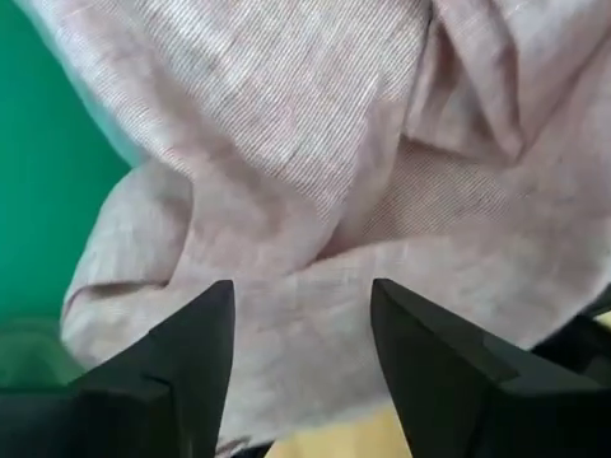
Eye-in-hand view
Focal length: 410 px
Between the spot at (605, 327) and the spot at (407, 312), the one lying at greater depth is the spot at (605, 327).
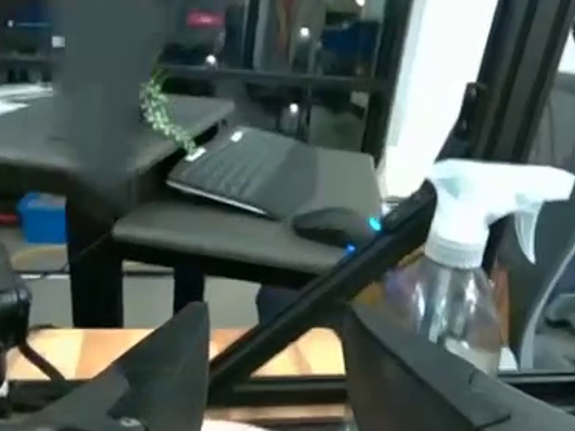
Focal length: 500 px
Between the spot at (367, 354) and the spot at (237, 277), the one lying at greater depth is the spot at (237, 277).
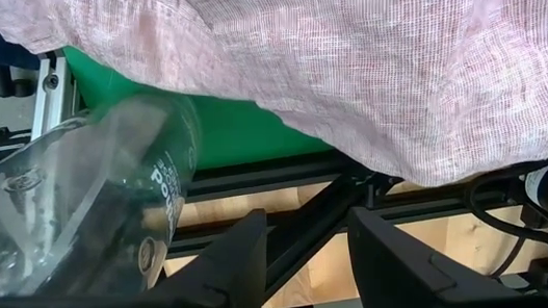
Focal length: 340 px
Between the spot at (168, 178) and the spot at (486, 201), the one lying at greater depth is the spot at (486, 201).
